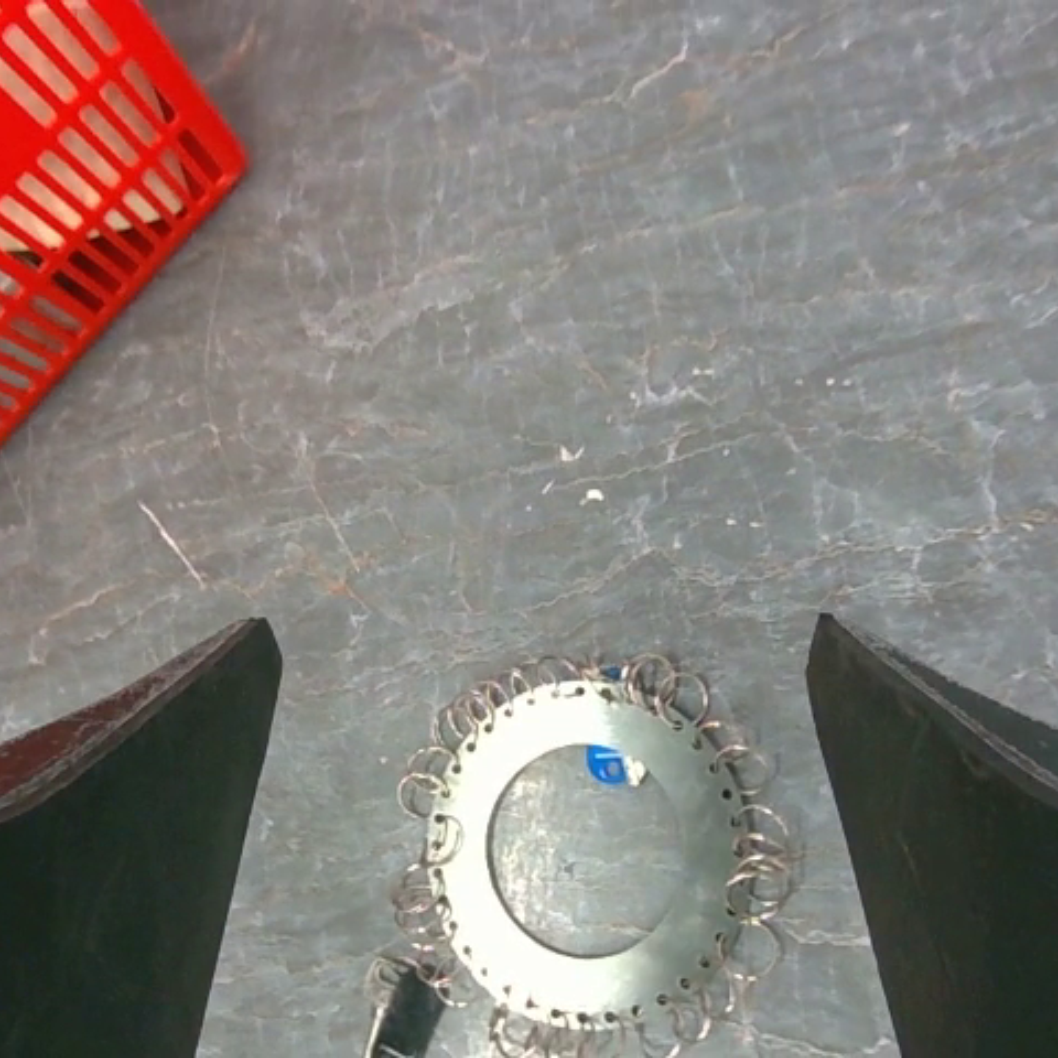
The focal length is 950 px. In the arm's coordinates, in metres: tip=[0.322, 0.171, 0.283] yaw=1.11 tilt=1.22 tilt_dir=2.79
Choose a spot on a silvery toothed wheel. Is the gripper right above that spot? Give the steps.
Silvery toothed wheel: at (631, 1001)
Where the gripper would land: (734, 767)
Error right in the picture ≈ -0.048 m
Error up in the picture ≈ -0.091 m
Picture right, in the arm's axes = (cos(yaw), sin(yaw)) = (cos(1.11), sin(1.11)) = (0.445, 0.896)
Picture up, in the arm's axes = (-sin(yaw), cos(yaw)) = (-0.896, 0.445)
Move = error right · picture right + error up · picture up = -0.048 · (0.445, 0.896) + (-0.091) · (-0.896, 0.445) = (0.060, -0.084) m
Goal = tip + move = (0.322, 0.171) + (0.060, -0.084) = (0.382, 0.087) m
Distance to move = √(0.060² + (-0.084)²) = 0.103 m
Lined up (within 0.02 m)? 0.103 ≥ 0.02, so no
